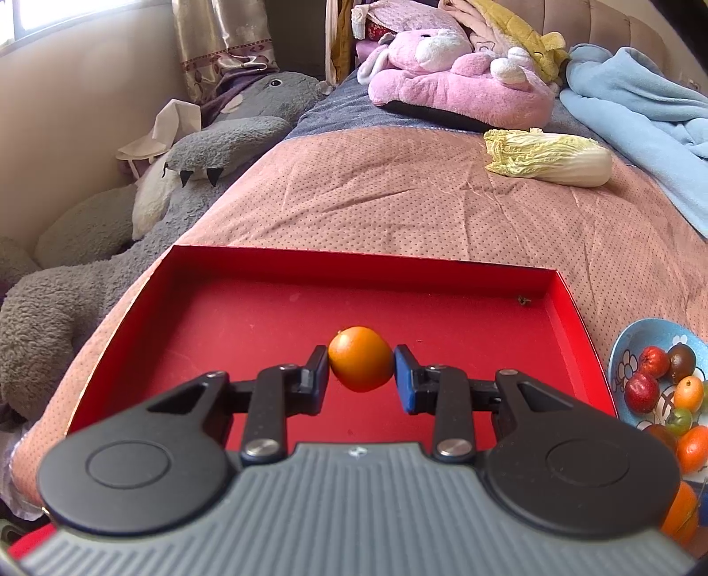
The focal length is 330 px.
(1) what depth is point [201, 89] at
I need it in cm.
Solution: 114.5 cm
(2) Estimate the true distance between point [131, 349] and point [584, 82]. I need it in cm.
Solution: 121.7 cm
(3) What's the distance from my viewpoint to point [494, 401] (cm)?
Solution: 8.7 cm
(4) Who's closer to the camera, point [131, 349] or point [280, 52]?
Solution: point [131, 349]
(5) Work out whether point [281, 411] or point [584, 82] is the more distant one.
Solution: point [584, 82]
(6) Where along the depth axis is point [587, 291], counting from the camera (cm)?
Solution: 26.2 cm
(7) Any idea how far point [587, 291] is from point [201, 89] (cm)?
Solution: 150.4 cm
